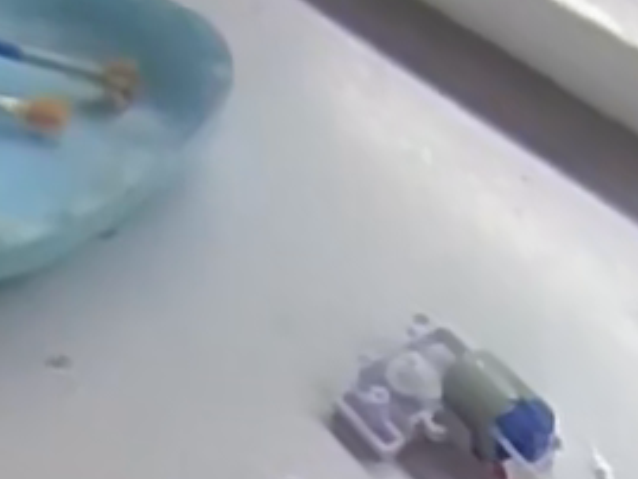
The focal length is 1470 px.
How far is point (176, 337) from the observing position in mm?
395

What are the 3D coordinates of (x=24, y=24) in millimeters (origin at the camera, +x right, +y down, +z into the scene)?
(-96, -70, 476)

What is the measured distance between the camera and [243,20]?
511 millimetres

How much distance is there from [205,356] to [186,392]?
0.01 m

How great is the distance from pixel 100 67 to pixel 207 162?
0.192 feet

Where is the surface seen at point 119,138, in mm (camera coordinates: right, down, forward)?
(-62, -31, 452)

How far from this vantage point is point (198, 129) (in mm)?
439

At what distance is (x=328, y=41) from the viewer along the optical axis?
19.61 inches

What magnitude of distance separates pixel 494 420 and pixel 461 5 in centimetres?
17.7

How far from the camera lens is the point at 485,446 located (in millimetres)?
355

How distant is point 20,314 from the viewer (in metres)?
0.40

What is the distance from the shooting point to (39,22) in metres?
0.48

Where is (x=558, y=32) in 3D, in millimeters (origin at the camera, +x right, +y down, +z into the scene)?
(73, -63, 454)

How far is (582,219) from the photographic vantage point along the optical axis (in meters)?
0.43

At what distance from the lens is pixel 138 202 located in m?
0.42
